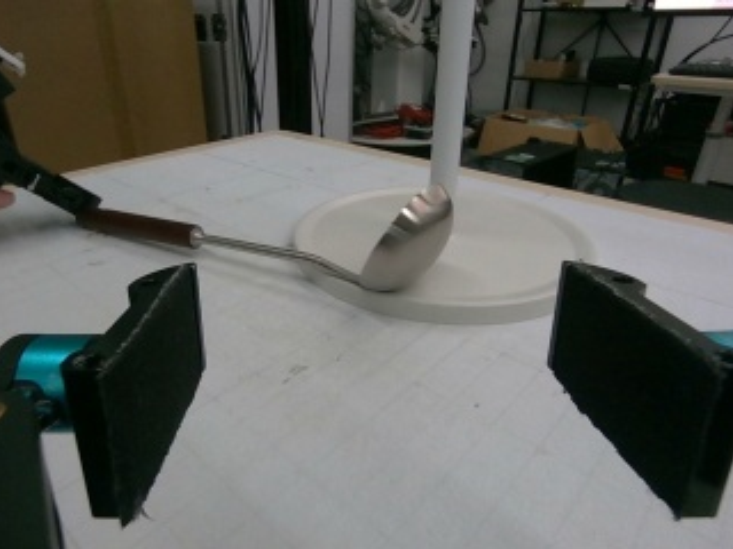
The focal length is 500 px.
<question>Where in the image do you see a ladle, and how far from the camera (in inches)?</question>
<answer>column 402, row 245, 10 inches</answer>
